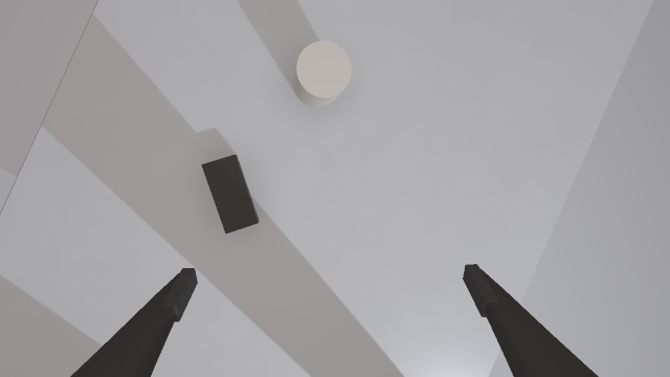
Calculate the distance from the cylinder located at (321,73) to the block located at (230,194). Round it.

About 0.16m.

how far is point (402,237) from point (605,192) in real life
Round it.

roughly 1.52m

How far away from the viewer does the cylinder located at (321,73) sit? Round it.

Maybe 0.39m.

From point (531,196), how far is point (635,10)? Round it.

Around 0.29m, point to point.

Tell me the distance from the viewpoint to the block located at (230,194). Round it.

I'd estimate 0.42m.

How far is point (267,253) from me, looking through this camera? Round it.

Roughly 0.46m from the viewpoint.

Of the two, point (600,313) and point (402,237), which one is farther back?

Point (600,313) is farther.

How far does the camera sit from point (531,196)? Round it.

It's about 0.51m away.

